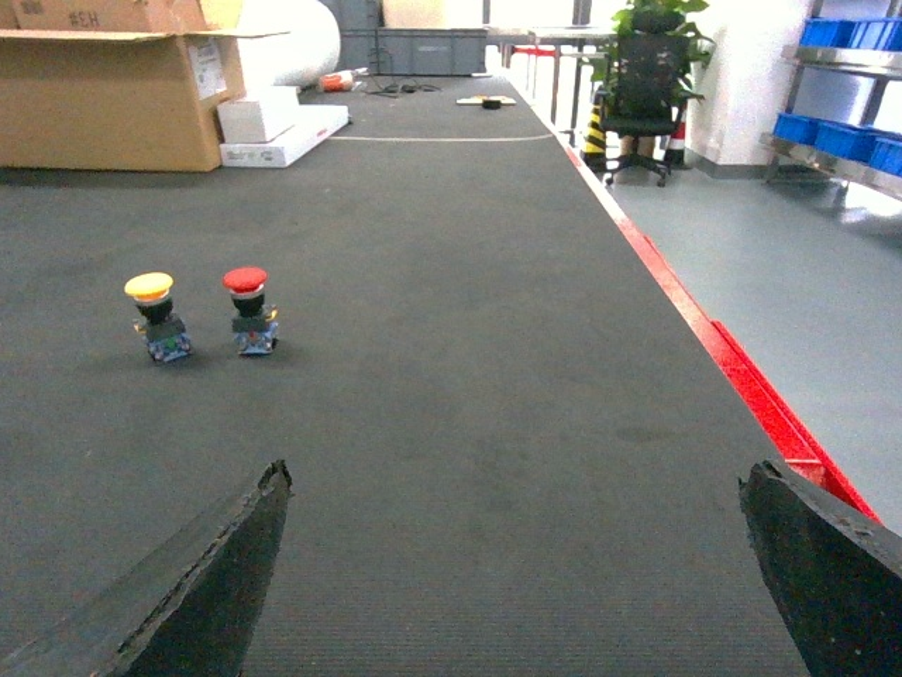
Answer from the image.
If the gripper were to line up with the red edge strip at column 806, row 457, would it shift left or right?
right
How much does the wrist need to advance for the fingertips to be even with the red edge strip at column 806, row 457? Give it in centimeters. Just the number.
26.1
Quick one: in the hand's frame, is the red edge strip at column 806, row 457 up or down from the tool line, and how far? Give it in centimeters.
down 21.8
